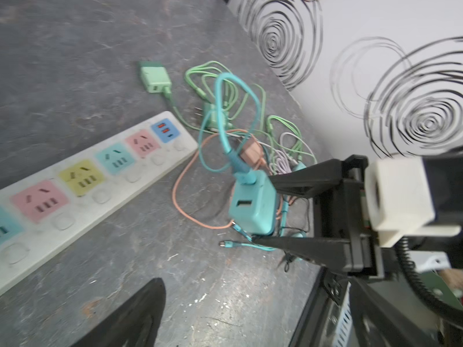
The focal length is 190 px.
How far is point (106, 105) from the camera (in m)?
0.311
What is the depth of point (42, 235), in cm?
20.4
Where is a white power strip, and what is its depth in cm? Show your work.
Position in the image: (36, 216)
Edges: (47, 168), (90, 228)
Apparent size = √((90 − 47)² + (228 − 168)²) = 74 px
Real size ≈ 8.2 cm
Distance from the camera = focal length × real size ÷ apparent size = 190 × 8.2 ÷ 74 = 21.1 cm
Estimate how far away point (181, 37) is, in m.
0.452
